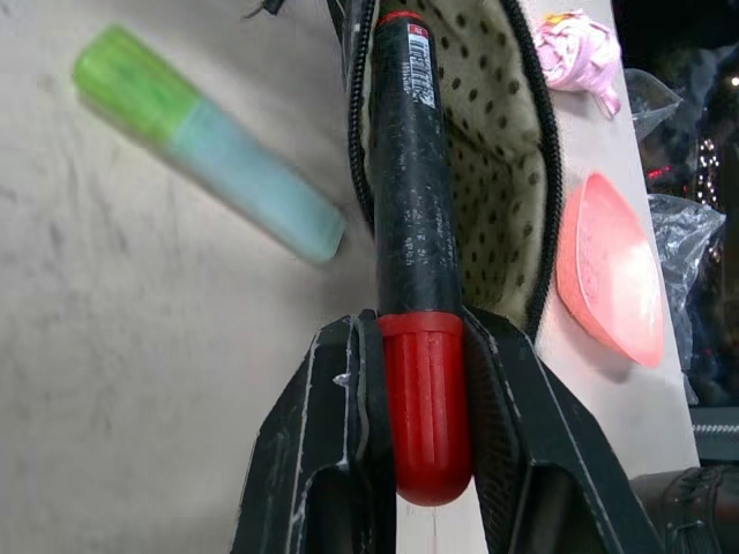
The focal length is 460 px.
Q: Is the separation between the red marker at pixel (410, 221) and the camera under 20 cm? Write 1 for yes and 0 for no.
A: 1
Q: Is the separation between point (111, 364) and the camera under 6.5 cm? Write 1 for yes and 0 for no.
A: 0
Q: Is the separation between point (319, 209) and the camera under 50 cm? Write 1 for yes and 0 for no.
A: 1
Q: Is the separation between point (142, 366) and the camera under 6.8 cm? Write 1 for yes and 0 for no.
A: 0
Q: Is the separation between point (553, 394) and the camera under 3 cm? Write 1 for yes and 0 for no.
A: 0
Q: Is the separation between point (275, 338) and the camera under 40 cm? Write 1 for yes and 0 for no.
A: 1
